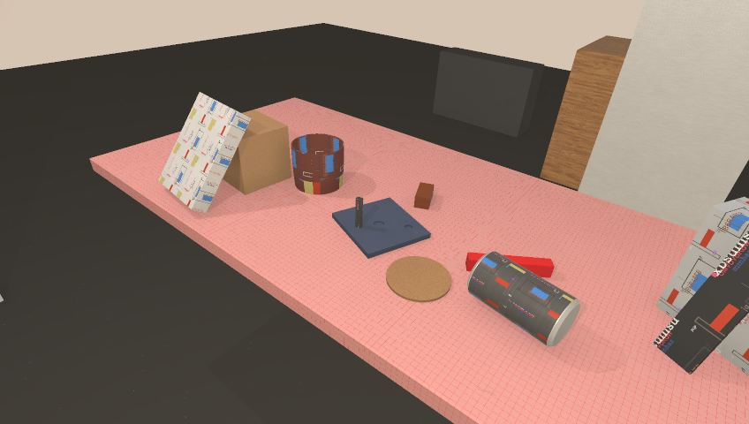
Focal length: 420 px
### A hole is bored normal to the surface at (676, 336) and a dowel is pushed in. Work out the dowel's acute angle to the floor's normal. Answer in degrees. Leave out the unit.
69

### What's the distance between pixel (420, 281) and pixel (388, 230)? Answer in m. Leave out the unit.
0.120

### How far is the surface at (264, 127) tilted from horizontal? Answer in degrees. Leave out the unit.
1

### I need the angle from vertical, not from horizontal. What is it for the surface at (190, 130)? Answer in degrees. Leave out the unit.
37

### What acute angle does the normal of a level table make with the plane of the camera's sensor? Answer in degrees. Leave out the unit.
33

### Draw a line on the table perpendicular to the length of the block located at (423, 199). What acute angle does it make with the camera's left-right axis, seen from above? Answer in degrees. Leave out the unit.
13

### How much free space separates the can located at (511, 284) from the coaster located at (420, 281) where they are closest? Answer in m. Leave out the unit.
0.027

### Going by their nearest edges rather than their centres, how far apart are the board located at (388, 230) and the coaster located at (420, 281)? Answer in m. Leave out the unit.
0.025

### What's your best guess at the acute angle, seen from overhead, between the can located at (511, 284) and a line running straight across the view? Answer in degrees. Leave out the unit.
48

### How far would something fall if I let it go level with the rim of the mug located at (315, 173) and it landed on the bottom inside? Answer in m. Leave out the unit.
0.077

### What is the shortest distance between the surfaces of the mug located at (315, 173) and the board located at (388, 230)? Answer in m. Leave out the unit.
0.074

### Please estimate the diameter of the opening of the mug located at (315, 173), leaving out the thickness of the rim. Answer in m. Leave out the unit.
0.091

